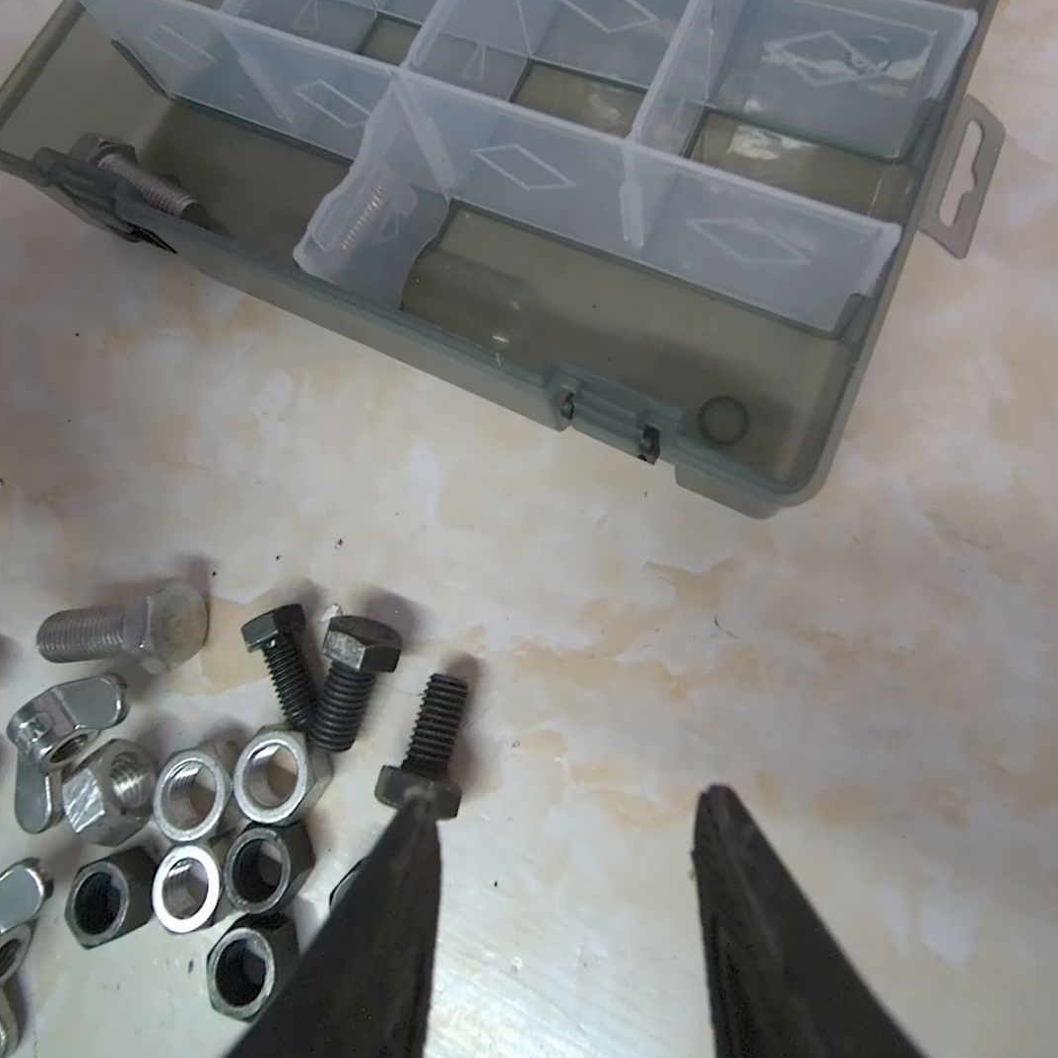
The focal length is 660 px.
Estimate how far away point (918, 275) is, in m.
0.216
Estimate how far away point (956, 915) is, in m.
0.169
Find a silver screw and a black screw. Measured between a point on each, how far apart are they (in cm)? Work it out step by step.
Silver screw: pixel (149, 631), depth ≈ 19.9 cm
Black screw: pixel (430, 717), depth ≈ 18.9 cm
Difference in the image plane ≈ 8.9 cm
Depth difference = 19.9 - 18.9 = 1.0 cm
Straight-line distance = sqrt(difference in the image plane^2 + depth difference^2) = sqrt(8.9^2 + 1.0^2) = 9.0 cm
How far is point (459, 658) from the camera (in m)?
0.205
